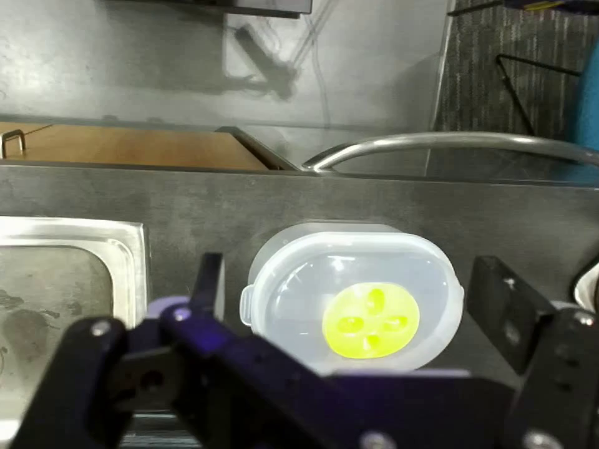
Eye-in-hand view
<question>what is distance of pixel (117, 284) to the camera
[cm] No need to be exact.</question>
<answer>Somewhere near 54 cm.</answer>
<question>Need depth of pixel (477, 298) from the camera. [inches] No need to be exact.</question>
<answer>Roughly 6 in.</answer>
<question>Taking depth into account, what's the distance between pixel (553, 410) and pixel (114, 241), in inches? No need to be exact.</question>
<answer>Roughly 20 in.</answer>
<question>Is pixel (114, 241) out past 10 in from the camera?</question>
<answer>yes</answer>
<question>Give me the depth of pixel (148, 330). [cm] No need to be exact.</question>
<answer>About 11 cm from the camera.</answer>
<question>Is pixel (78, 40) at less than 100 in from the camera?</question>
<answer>yes</answer>
